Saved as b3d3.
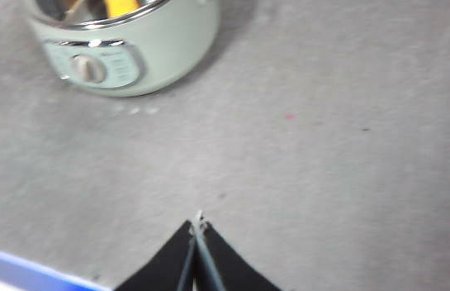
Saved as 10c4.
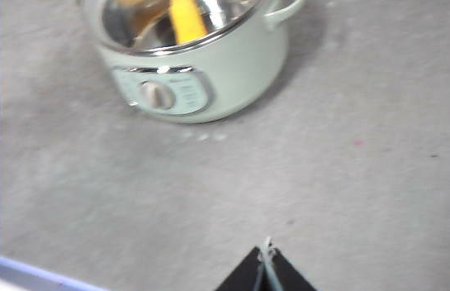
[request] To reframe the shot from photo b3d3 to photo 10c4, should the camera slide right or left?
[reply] left
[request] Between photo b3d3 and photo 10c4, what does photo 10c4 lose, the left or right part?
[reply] right
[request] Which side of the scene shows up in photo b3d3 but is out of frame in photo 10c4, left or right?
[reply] right
